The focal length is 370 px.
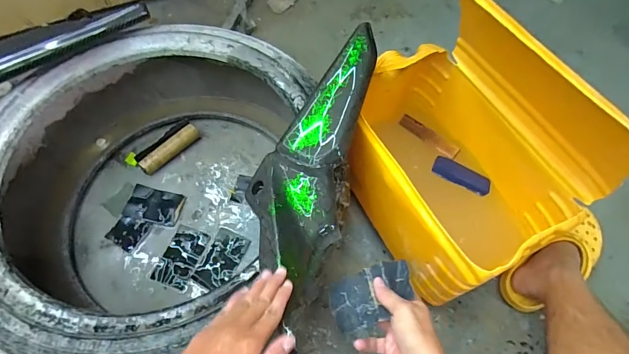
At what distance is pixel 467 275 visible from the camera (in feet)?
1.62

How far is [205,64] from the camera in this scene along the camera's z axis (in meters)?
0.79

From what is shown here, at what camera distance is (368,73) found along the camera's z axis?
0.56m

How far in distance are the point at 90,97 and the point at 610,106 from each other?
33.42 inches

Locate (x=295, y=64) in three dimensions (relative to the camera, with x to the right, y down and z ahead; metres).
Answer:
(-0.034, -0.198, 0.643)

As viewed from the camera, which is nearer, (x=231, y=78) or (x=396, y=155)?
(x=396, y=155)

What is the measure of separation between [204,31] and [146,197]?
0.36 meters

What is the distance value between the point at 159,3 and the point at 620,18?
52.90 inches

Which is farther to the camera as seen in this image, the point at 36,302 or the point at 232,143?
the point at 232,143

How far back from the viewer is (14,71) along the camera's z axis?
60.3 cm

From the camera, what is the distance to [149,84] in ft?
2.62

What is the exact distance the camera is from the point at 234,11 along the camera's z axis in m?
0.98

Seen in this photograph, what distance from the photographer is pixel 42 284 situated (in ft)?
2.05

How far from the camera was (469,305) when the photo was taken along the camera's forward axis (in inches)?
26.82

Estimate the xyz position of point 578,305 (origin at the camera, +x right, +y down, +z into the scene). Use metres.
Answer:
(0.379, 0.184, 0.526)

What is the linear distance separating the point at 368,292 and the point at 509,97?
393mm

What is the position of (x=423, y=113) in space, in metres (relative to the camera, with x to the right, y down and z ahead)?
(0.235, -0.137, 0.787)

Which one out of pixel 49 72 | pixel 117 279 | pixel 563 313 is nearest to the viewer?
pixel 563 313

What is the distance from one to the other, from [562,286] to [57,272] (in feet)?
2.81

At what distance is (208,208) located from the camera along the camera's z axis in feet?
2.49

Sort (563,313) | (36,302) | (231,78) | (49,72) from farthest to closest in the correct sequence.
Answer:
(231,78)
(49,72)
(563,313)
(36,302)

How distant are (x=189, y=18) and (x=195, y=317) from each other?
88.7cm

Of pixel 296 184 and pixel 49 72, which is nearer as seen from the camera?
pixel 296 184
